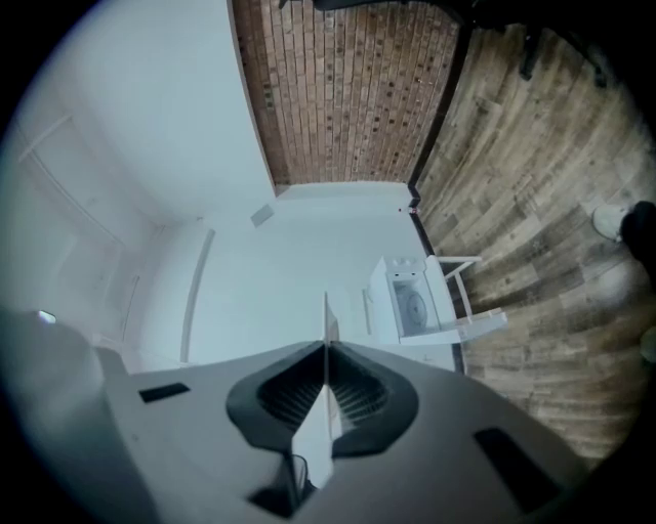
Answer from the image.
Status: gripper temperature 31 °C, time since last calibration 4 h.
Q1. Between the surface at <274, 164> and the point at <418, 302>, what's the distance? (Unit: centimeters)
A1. approximately 150.6 cm

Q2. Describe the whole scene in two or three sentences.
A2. A wide, fisheye view shows a room turned on its side, with white walls, a brick-patterned section and a wood-look floor. A white boxy item with a round part sits on a white stand near the wall, and part of a person's foot shows at the right. A grey gripper with dark ribbed parts fills the bottom of the view.

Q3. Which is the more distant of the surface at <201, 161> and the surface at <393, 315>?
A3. the surface at <201, 161>

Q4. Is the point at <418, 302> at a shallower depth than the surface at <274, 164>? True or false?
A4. true

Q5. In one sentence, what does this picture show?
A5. It shows a sideways fisheye view of a room with pale walls, a brick-patterned section, a wood-look floor and a white stand, with a gripper in the foreground.

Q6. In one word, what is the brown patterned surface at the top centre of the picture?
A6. Wall

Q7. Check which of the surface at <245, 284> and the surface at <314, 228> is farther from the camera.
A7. the surface at <314, 228>

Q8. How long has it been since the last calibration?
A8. 4 hours

